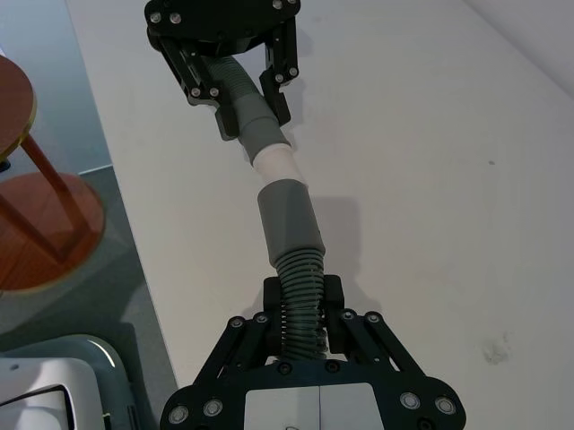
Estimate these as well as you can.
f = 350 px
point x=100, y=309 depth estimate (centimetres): 91.0
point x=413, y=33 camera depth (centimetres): 39.8
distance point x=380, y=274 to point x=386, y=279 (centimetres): 0.5
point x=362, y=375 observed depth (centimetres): 10.9
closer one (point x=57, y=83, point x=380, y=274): point x=380, y=274
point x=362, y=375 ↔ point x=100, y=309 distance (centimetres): 97.1
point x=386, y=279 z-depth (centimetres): 25.6
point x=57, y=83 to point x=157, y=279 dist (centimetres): 87.1
